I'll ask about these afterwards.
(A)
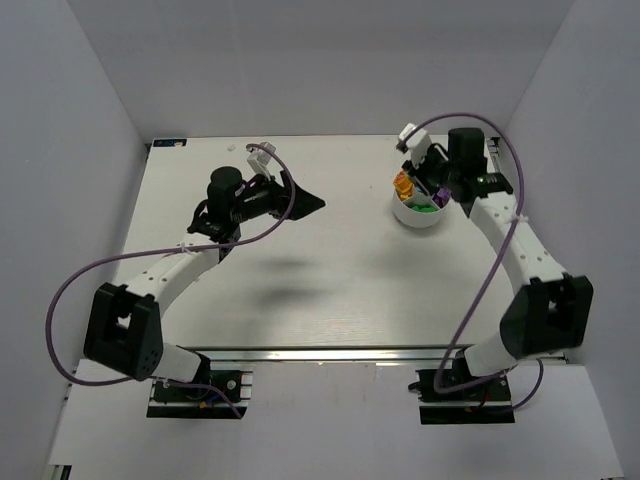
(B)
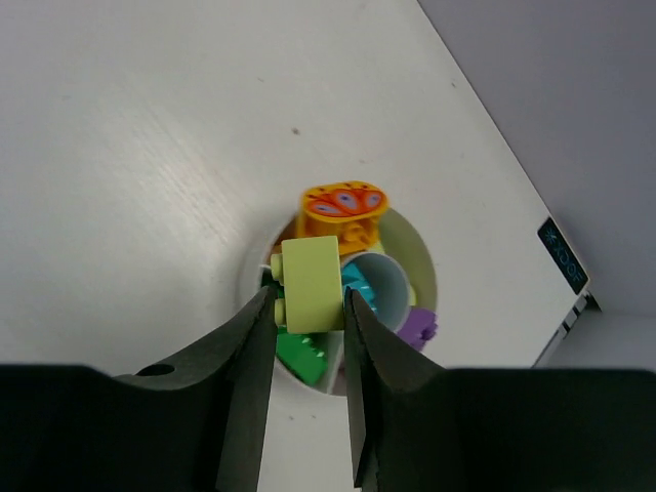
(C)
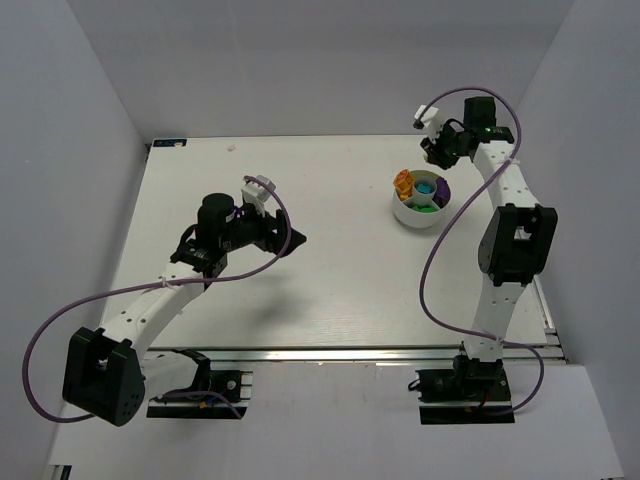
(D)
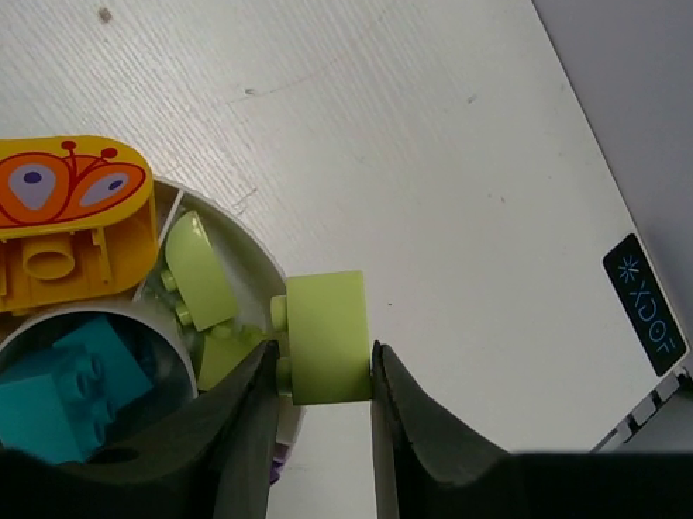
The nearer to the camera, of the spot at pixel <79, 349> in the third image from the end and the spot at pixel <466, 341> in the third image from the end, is the spot at pixel <79, 349> in the third image from the end.
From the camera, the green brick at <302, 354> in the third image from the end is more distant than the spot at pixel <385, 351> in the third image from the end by 201 mm.
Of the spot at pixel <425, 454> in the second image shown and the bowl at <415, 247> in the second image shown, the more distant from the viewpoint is the bowl at <415, 247> in the second image shown.
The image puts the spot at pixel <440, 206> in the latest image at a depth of 330 mm.
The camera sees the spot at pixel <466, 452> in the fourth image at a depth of 76 mm.
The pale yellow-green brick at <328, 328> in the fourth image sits 137 mm from the camera.
